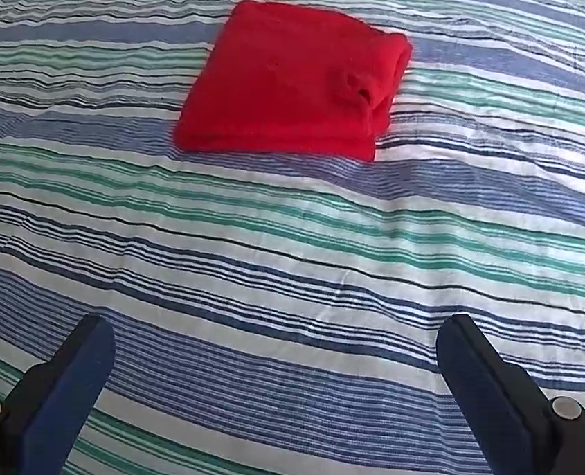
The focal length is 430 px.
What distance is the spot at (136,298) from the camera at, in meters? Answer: 0.272m.
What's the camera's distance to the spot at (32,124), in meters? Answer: 0.398m.
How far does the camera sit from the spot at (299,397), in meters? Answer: 0.231m.
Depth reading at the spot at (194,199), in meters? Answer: 0.324m.
